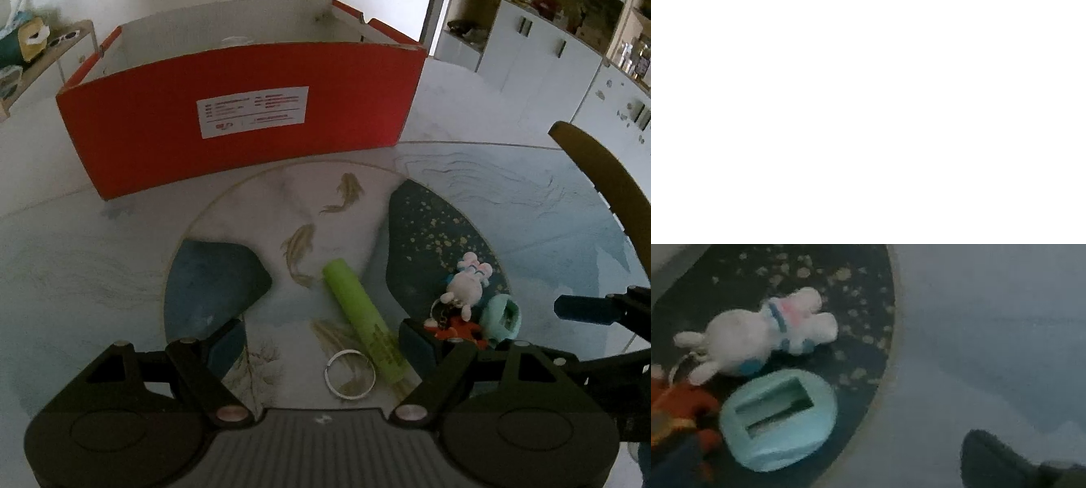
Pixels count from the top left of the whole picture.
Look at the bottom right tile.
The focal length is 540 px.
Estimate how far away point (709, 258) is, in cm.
23.1
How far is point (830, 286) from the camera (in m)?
0.216
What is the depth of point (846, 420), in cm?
18.1
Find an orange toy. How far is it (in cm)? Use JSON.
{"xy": [659, 414], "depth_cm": 17.1}
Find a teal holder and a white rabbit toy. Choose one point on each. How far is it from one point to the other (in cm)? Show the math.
Teal holder: at (778, 417), depth: about 16.4 cm
White rabbit toy: at (760, 339), depth: about 18.2 cm
Difference in the image plane: about 2.5 cm
Depth difference = 18.2 - 16.4 = 1.8 cm
Distance = sqrt(difference in the image plane^2 + depth difference^2) = sqrt(2.5^2 + 1.8^2) = 3.1 cm
